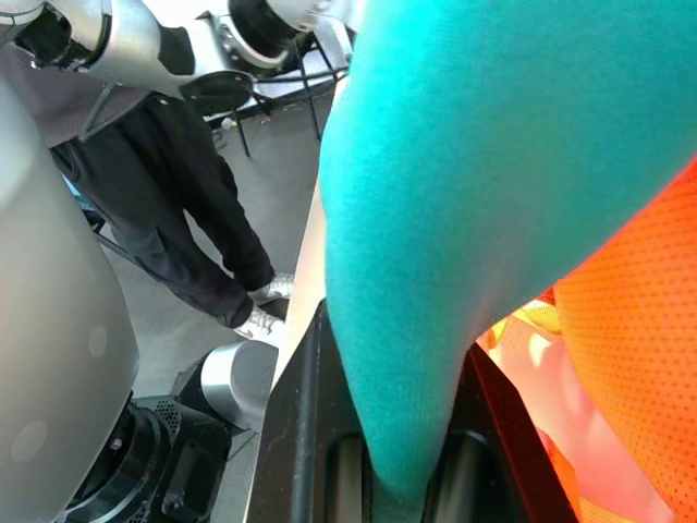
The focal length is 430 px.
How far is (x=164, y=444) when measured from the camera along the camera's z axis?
290 millimetres

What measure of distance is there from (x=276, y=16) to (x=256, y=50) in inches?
1.13

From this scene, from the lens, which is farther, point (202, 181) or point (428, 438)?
point (202, 181)

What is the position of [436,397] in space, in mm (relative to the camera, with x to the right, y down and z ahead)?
(13, 18, 58)

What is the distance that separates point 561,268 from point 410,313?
0.03 m

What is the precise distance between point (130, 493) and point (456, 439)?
275mm

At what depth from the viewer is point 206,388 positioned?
1.285 feet

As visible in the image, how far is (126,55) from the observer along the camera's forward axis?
0.30 metres

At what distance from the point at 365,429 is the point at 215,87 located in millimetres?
334

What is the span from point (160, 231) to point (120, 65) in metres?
0.60

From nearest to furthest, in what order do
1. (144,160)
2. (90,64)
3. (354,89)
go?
(354,89)
(90,64)
(144,160)

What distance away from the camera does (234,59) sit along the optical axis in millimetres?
328

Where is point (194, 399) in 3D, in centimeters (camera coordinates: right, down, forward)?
(-13.4, 12.5, 38.5)

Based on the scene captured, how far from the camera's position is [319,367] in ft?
0.22

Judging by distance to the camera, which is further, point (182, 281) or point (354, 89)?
point (182, 281)

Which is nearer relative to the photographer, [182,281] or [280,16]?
[280,16]

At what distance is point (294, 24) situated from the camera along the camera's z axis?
316 mm

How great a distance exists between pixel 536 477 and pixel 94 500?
10.91 inches

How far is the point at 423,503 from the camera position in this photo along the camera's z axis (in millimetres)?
63

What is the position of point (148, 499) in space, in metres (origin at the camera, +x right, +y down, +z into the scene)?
(-0.121, 0.149, 0.265)

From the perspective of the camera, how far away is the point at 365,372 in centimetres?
5.7

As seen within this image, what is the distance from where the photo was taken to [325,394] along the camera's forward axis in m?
0.06

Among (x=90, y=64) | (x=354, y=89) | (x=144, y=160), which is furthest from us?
(x=144, y=160)
